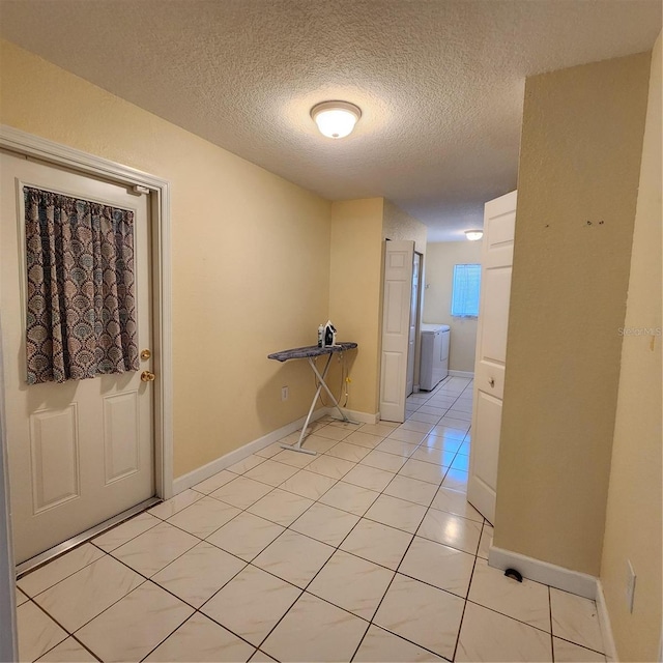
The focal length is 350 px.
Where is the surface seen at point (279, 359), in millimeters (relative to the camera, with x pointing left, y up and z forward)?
(431, -234, 2920)

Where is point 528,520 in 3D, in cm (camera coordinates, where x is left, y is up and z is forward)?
(-98, -94, 176)

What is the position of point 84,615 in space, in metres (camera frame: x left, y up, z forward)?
(1.05, -1.21, 1.50)

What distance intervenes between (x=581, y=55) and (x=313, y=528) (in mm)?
2702

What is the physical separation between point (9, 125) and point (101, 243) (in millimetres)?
604

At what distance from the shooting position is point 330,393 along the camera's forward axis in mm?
3916

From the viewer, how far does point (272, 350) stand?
3.26m

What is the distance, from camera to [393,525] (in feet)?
7.07

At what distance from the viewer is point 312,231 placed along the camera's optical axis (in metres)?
3.69

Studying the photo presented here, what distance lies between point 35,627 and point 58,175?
2.04 m

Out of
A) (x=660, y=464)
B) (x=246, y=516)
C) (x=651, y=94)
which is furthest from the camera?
(x=246, y=516)

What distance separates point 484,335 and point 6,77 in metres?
2.79

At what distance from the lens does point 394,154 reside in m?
2.62

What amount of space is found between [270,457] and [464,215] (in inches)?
143

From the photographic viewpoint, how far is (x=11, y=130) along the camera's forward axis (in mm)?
1570

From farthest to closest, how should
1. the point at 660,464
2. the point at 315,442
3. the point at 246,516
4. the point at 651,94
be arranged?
the point at 315,442, the point at 246,516, the point at 651,94, the point at 660,464

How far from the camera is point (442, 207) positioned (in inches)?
161

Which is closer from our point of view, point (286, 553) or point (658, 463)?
point (658, 463)

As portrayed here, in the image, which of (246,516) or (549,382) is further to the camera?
(246,516)

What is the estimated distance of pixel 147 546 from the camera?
1932 mm

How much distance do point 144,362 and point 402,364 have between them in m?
2.60

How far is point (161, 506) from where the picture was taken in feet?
7.59
